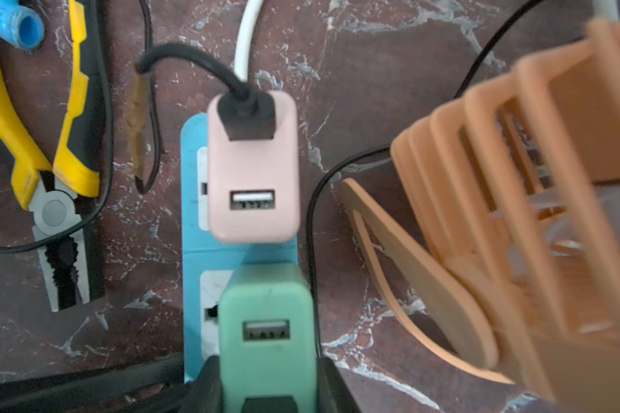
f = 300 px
Does a 1 inch opening suffice to grasp the black plug at <246, 115> across its width? Reply YES or NO. YES
